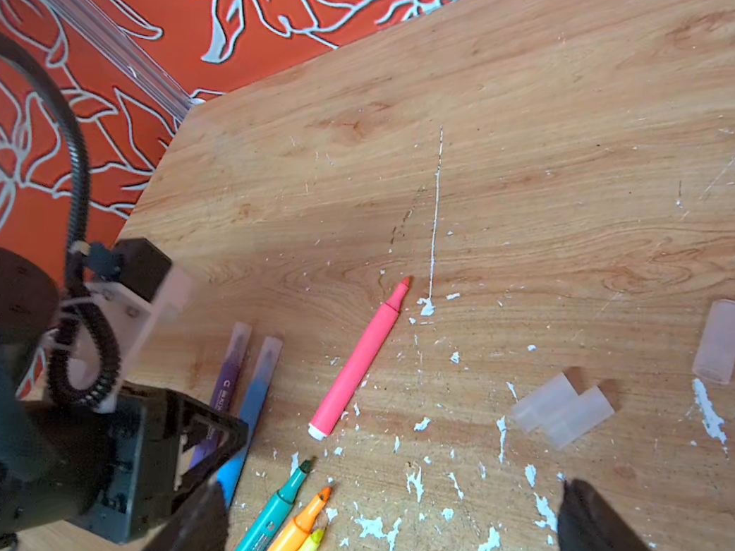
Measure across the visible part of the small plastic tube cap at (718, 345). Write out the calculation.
Actual size ≈ 4.0 cm
Opposite edges: (708, 381), (732, 300)
Size in pixels = √((732 − 708)² + (381 − 300)²) = 84 px
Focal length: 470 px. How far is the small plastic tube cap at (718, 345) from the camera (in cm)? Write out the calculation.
Depth = focal length × actual size / size in pixels = 470 × 4.0 / 84 = 22.4 cm
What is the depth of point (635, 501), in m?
0.223
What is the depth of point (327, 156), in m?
0.520
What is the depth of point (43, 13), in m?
0.703
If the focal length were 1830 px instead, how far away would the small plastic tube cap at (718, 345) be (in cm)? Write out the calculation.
Depth = focal length × actual size / size in pixels = 1830 × 4.0 / 84 = 87.1 cm
